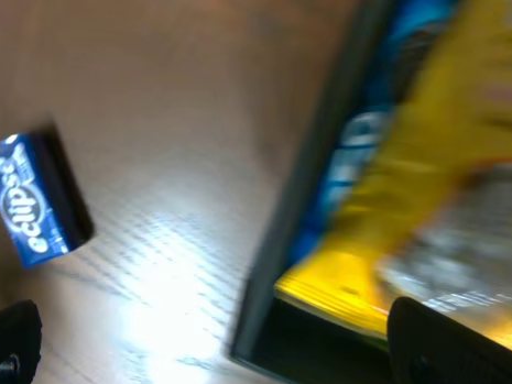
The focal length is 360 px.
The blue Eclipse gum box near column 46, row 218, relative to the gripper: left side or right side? Left, as far as I can tell.
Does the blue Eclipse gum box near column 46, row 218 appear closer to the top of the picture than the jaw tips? Yes.
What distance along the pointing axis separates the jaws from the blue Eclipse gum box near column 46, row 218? Something like 11.4 centimetres.
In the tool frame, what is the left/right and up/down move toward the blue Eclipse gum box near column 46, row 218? Move the gripper 9.7 centimetres left and 2.9 centimetres down.
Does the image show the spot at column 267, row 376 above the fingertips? No.
